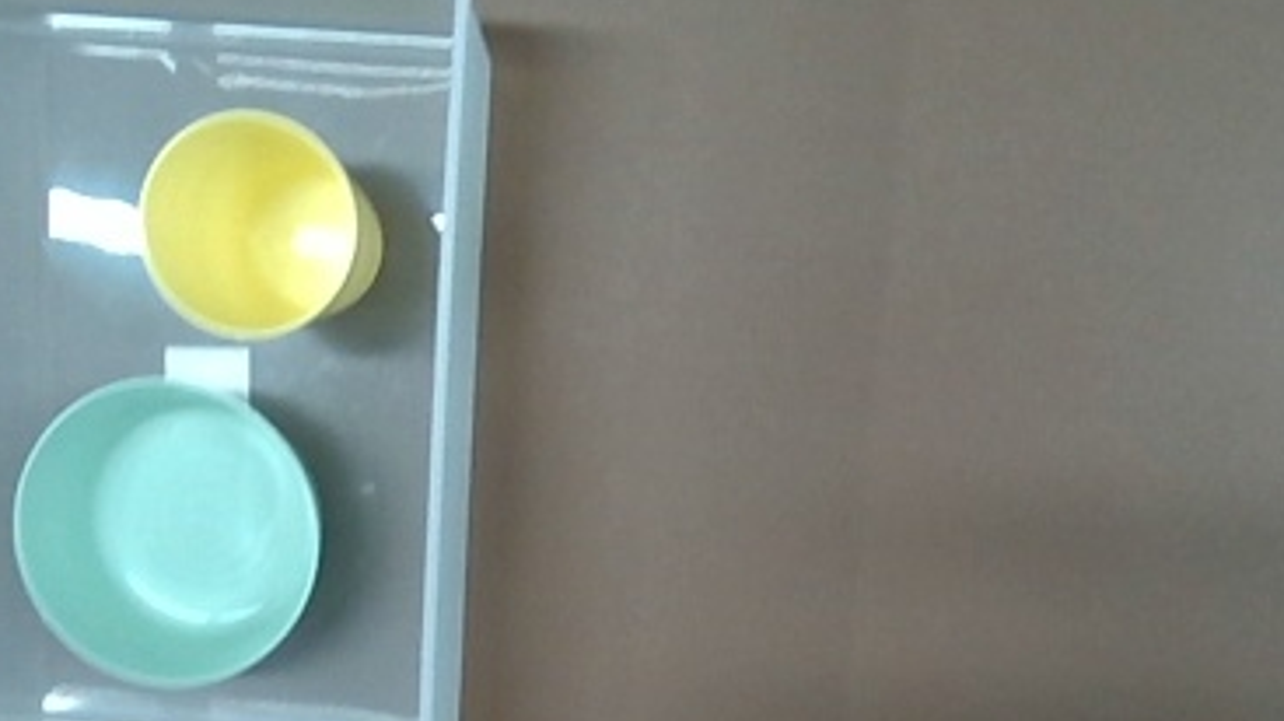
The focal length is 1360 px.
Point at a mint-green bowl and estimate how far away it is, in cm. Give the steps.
Pixel: (166, 505)
Endpoints: (14, 504), (316, 564)
Size in the image = sqrt((316 - 14)^2 + (564 - 504)^2) = 308 px
True size ≈ 11.8 cm
Depth = focal length * true size / size in the image = 1360 * 11.8 / 308 = 52.1 cm
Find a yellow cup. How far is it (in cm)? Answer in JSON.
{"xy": [257, 222], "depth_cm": 54.5}
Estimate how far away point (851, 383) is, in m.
0.555
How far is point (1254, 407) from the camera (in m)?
0.552
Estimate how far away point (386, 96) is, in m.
0.544
